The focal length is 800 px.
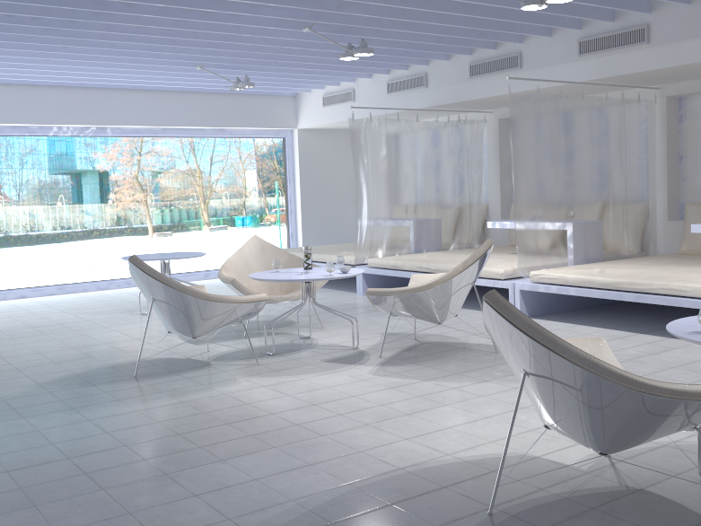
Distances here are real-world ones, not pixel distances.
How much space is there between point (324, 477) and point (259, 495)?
0.93ft

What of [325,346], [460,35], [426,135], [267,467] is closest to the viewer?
[267,467]

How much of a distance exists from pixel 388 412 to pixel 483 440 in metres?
0.63

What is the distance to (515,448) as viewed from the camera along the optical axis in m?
3.36

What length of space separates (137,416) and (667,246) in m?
5.53

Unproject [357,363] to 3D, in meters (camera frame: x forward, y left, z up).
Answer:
(5.10, -0.05, -0.64)

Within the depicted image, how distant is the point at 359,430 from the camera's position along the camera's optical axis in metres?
3.69

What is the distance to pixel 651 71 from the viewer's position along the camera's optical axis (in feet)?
21.6

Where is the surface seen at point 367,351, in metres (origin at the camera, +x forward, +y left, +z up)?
(5.49, -0.12, -0.61)

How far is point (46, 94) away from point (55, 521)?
7.41 meters

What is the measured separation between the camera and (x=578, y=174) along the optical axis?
6.94 metres

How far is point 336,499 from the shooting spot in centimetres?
288

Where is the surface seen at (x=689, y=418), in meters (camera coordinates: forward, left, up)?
(2.48, -1.05, -0.48)

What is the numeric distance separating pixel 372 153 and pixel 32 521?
6141 millimetres

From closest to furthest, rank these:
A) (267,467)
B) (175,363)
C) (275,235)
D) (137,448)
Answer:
(267,467) < (137,448) < (175,363) < (275,235)

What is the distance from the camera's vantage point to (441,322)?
17.2 ft

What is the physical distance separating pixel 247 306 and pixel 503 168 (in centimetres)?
521

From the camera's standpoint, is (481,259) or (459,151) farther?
(459,151)

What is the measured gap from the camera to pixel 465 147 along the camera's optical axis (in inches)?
358

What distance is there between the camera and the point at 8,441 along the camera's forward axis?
3742 mm

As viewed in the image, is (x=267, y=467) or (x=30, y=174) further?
(x=30, y=174)

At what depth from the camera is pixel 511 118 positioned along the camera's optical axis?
21.1ft

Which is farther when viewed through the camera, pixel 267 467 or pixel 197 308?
pixel 197 308
